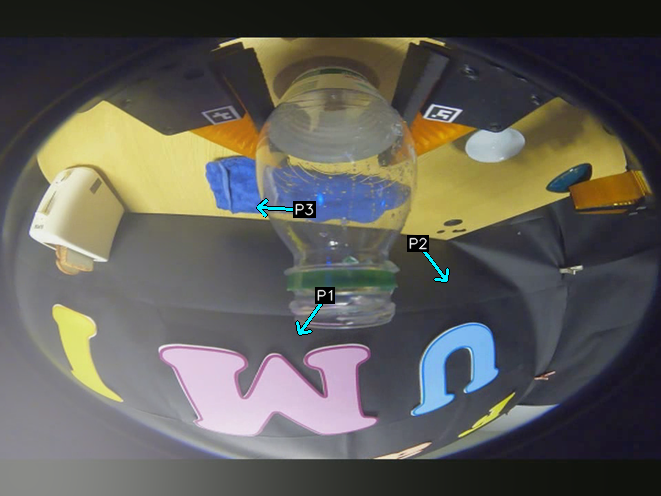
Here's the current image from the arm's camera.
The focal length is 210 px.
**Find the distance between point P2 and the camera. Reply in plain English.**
Depth: 49 cm.

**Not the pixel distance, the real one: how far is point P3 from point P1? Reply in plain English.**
I'd say 26 cm.

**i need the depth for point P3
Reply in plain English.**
Depth: 35 cm.

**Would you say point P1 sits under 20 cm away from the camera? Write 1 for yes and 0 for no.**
0

